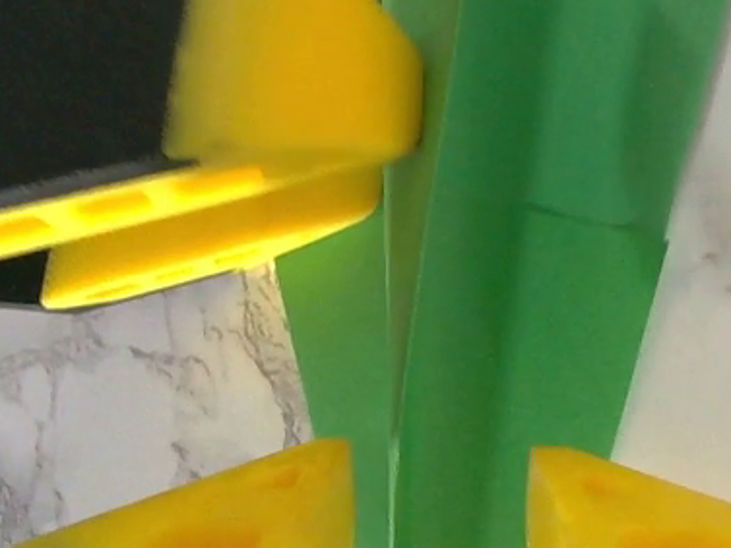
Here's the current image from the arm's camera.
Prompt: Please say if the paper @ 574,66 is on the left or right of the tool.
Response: right

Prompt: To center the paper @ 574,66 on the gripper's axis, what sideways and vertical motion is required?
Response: right 2.2 cm / up 3.7 cm

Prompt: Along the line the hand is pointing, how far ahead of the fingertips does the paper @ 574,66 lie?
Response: 5.5 cm

